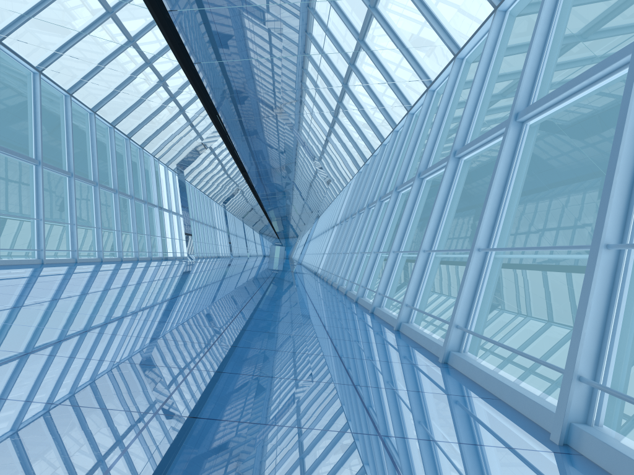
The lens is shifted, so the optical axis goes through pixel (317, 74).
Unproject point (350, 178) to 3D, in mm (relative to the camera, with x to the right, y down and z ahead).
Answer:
(1574, 4954, 24917)

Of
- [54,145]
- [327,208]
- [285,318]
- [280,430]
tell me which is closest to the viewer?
[280,430]

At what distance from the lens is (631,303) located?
3389 centimetres

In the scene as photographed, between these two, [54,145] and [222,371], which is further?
[54,145]

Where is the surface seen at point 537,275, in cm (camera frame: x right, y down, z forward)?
(1216, 1110, 2889)

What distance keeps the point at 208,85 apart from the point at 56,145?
27.8 m

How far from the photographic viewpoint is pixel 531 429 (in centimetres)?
270

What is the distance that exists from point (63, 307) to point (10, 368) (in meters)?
2.76

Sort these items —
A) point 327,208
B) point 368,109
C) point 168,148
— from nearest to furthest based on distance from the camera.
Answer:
point 368,109, point 168,148, point 327,208

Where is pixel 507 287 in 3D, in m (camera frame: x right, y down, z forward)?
(9.55, 10.72, 26.29)

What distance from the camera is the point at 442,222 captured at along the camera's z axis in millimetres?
54010

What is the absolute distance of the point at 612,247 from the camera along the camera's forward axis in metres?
2.78

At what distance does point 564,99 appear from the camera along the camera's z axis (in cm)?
436

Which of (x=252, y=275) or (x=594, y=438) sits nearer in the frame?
(x=594, y=438)

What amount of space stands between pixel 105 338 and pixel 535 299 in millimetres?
29630

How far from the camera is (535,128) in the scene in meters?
34.8

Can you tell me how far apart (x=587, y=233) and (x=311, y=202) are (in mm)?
17796

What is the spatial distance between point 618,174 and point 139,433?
8.78 ft

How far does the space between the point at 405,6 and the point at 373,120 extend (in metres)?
6.95

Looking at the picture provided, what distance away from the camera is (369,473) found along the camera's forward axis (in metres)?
1.92

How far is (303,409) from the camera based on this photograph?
8.64ft

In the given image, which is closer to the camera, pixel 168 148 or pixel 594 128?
pixel 168 148

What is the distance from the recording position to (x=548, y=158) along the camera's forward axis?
34.1 meters
